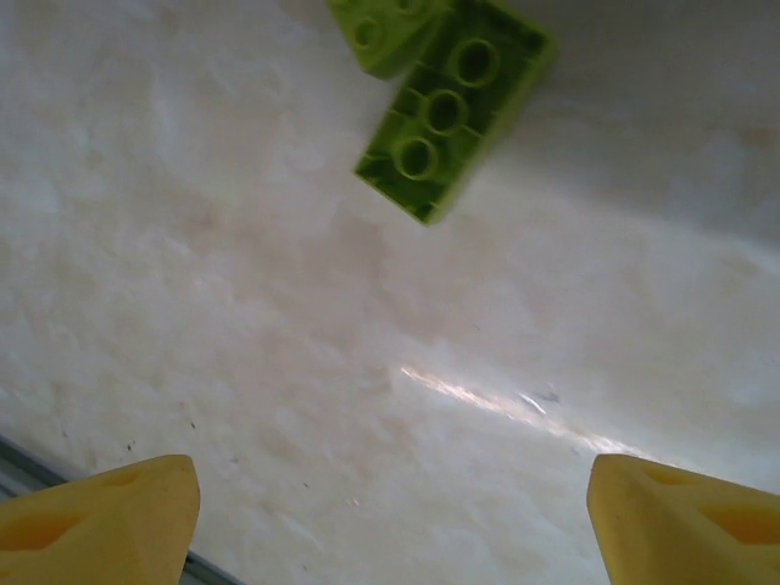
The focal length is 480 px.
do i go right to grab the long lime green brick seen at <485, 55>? yes
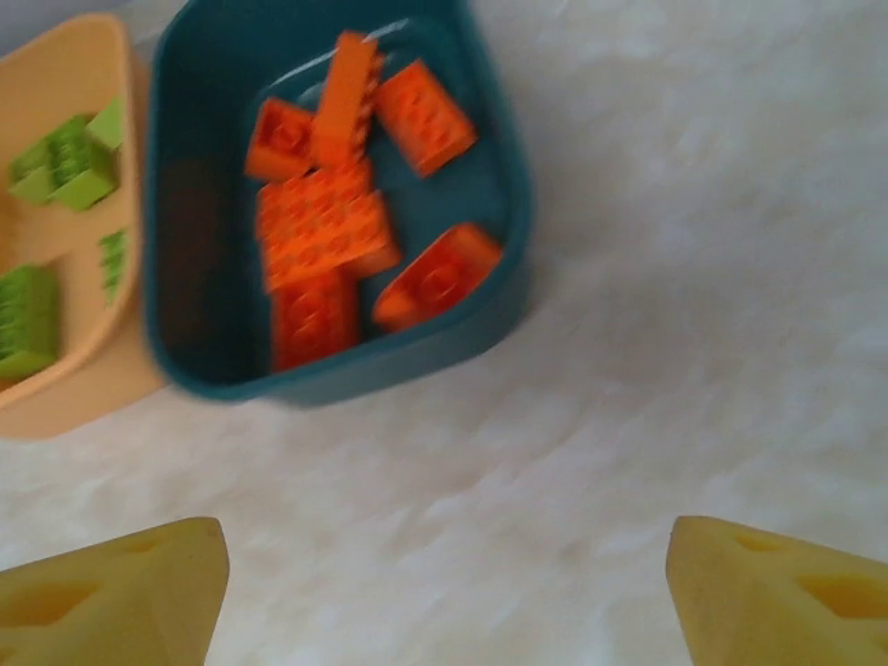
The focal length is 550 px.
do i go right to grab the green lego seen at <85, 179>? no
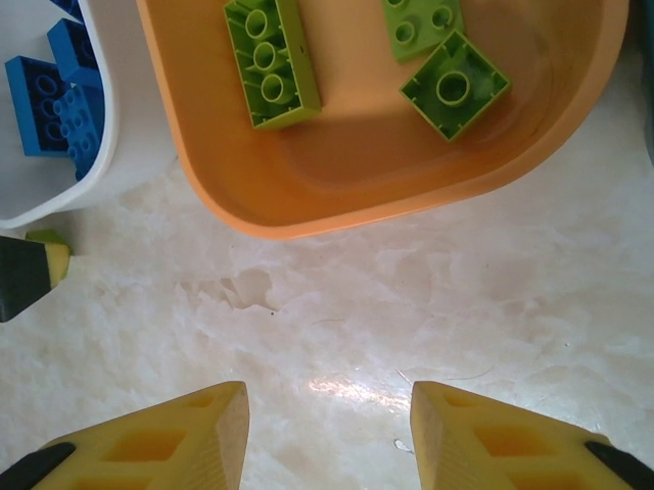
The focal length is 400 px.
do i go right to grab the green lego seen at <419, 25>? yes
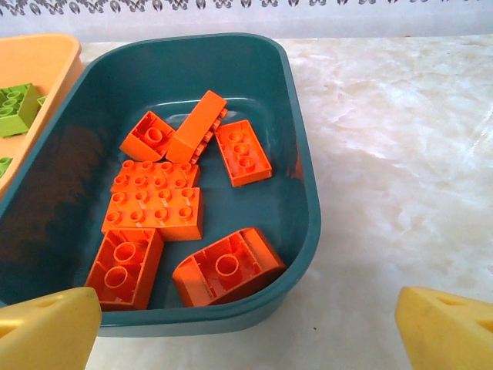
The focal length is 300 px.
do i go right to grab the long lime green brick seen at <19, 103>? no
